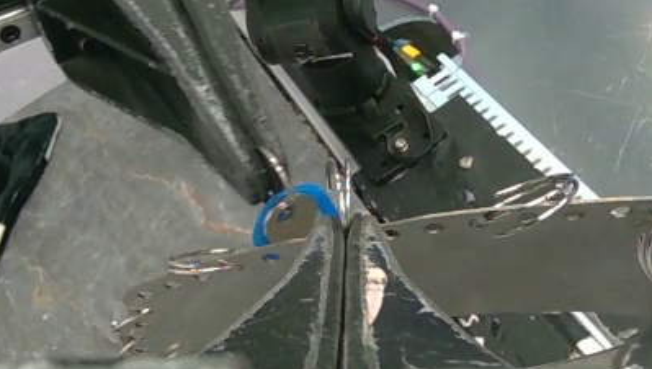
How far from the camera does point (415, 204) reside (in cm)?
52.6

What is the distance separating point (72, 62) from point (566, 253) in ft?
0.46

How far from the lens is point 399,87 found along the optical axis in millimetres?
582

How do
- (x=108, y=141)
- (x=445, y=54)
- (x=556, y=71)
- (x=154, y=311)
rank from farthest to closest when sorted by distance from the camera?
(x=108, y=141) > (x=445, y=54) > (x=556, y=71) > (x=154, y=311)

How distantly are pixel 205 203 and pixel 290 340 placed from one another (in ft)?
1.72

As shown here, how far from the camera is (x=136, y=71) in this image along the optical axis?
0.19m

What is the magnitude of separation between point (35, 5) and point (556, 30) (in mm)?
480

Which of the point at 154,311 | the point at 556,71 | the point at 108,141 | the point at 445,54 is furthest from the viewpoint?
the point at 108,141

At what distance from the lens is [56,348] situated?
57.0 cm

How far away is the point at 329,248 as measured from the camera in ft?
0.42

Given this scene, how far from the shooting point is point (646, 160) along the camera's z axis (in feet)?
1.58

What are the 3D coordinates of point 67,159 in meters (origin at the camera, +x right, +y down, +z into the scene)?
(-0.251, -0.025, 0.697)

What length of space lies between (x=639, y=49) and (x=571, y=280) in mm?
439

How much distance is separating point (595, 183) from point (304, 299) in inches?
16.87

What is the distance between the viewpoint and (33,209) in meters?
0.67

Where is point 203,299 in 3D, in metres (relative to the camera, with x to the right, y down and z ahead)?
(-0.029, 0.027, 0.172)

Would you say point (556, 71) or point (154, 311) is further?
point (556, 71)

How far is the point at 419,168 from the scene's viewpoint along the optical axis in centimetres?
54.2

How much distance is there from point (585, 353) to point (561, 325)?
0.02m

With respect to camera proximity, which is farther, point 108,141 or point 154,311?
point 108,141

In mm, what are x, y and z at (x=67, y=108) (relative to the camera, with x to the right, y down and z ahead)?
(-269, -80, 745)

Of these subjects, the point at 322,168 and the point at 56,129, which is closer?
the point at 322,168

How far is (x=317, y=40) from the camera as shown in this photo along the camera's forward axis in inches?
19.57
